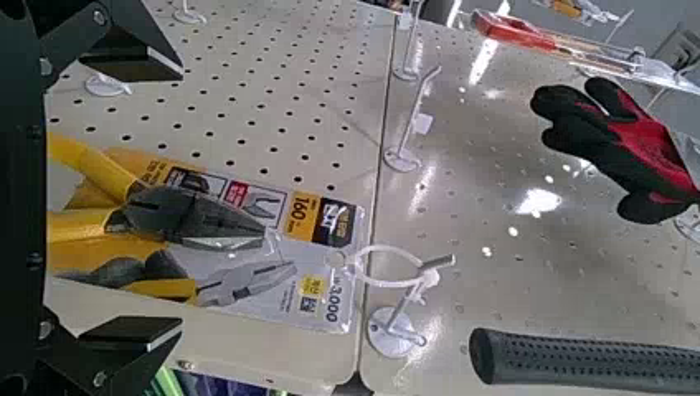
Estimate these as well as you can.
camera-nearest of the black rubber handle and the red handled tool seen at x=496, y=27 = black rubber handle
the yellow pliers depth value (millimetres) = 154
